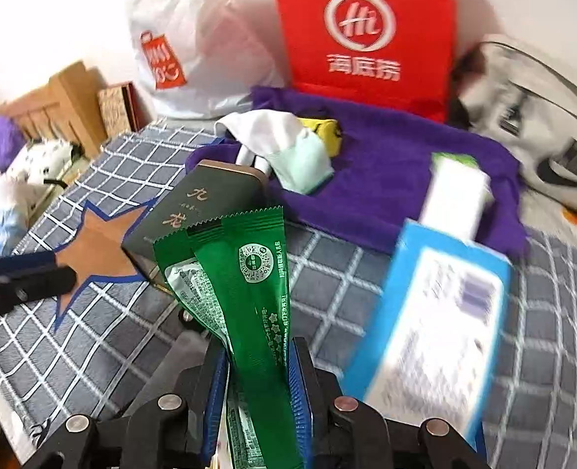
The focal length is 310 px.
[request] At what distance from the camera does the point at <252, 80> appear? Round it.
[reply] Roughly 0.41 metres.
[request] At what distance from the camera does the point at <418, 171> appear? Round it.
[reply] Roughly 0.33 metres.
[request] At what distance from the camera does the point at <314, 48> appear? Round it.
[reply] Roughly 0.36 metres.
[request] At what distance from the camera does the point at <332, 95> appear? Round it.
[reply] Roughly 0.41 metres.
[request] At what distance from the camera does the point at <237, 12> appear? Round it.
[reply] Roughly 0.37 metres.
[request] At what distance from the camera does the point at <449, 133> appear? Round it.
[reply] Roughly 0.34 metres.
